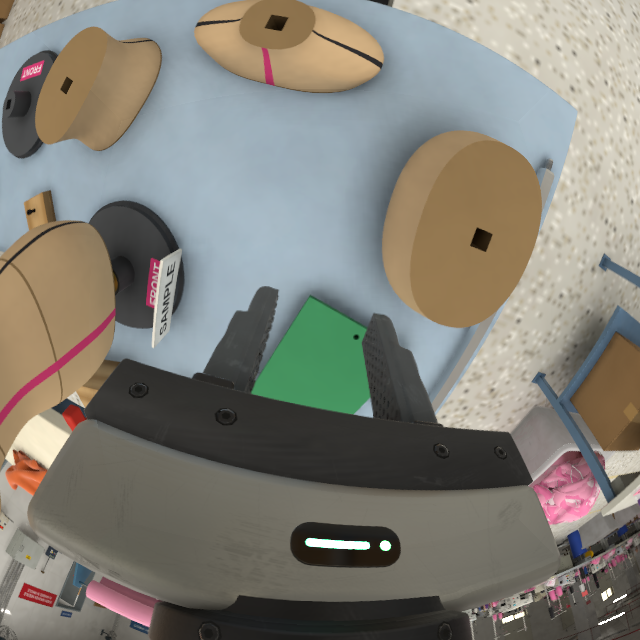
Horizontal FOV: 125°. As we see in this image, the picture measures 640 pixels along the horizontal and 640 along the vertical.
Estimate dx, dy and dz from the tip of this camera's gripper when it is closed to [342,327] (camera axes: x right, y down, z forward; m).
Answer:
(0.023, 0.009, 0.156)

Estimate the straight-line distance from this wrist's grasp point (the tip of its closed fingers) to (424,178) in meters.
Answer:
0.126

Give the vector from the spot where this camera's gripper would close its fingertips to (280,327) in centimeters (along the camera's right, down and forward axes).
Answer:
(-4.7, 1.0, 18.5)

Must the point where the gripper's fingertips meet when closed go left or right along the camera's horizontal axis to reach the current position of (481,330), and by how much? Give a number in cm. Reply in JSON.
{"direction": "right", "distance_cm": 18.6}

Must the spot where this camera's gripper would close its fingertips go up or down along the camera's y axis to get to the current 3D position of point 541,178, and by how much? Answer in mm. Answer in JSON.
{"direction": "up", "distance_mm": 146}

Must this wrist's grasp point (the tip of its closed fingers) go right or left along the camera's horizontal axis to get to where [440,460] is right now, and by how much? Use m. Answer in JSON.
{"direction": "right", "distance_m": 0.027}

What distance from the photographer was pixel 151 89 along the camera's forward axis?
0.208 meters

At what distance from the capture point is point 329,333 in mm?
314

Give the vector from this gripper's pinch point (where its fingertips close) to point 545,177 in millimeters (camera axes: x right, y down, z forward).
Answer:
(232, -146, 64)

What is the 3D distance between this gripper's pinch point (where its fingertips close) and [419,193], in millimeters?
116

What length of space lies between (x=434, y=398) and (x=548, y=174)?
30.6 cm

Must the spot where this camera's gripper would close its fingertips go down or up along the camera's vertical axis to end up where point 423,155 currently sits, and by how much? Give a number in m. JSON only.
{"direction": "up", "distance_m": 0.123}

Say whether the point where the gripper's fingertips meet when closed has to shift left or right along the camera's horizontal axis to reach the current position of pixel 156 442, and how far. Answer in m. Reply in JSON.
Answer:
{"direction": "left", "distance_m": 0.032}

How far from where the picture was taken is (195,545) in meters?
0.032

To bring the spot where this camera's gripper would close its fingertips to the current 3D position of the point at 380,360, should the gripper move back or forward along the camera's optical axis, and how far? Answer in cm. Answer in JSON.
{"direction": "back", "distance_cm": 3.1}

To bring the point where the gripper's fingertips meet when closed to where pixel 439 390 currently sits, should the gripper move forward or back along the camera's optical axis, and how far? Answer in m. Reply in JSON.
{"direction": "forward", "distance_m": 0.201}

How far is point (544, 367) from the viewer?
120.0 centimetres

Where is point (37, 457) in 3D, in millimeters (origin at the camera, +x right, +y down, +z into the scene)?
(-784, 382, 479)
